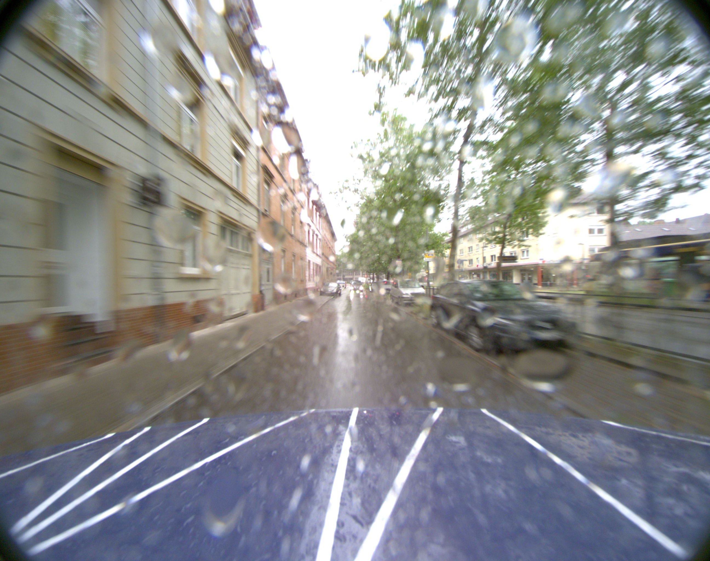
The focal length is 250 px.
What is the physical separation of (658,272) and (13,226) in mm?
21265

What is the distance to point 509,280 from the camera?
4300 centimetres

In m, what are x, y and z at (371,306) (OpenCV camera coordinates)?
(0.96, 1.46, 15.58)

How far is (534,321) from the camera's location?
14.3 feet

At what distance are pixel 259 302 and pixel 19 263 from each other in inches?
323

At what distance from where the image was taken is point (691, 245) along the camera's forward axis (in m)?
11.1

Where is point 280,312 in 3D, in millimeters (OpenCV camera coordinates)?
(-3819, 1460, 12461)

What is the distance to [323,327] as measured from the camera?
9.36 meters

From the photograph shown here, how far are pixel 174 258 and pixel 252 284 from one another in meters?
5.04

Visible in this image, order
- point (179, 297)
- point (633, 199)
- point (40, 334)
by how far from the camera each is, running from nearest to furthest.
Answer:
point (40, 334) → point (179, 297) → point (633, 199)

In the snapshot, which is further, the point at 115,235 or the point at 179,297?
the point at 179,297

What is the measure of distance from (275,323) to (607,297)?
15.0 meters

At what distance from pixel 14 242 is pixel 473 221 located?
75.5 ft

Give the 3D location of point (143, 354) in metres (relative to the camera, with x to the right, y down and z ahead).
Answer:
(-4.36, 1.46, 5.11)

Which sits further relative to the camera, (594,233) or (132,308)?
(594,233)

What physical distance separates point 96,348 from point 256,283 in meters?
6.96

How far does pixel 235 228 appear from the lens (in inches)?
373

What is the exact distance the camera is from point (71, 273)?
4.50m

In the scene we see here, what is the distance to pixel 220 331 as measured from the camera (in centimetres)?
778

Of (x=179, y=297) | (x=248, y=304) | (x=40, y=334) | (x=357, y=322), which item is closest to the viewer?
(x=40, y=334)

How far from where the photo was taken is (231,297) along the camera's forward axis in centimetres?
939

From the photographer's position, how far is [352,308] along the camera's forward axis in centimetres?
1494

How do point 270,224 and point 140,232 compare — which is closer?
point 140,232
